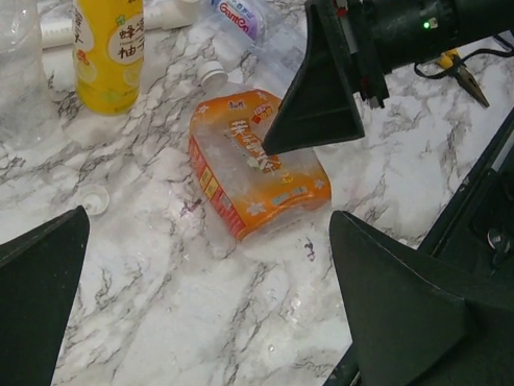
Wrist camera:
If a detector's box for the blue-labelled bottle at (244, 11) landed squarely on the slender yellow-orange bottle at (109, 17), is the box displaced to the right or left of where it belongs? Left.
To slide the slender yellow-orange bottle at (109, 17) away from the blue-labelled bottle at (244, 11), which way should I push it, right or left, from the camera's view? Left.
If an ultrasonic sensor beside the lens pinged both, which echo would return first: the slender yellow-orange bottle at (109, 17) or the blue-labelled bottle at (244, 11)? The slender yellow-orange bottle.
